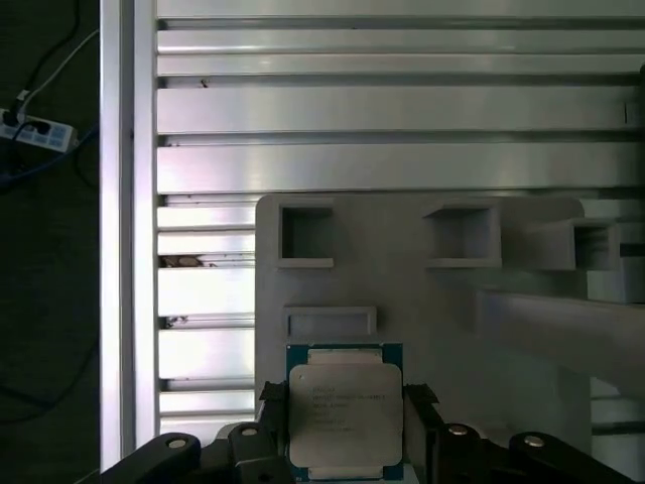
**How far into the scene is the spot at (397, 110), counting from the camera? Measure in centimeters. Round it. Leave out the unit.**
27

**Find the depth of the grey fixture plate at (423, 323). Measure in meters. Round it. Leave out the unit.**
0.26

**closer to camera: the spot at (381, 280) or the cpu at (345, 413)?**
cpu at (345, 413)

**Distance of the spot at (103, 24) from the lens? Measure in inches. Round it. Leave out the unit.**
10

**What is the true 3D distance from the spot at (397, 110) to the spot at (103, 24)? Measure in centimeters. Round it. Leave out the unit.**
21

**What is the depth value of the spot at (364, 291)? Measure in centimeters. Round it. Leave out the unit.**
26

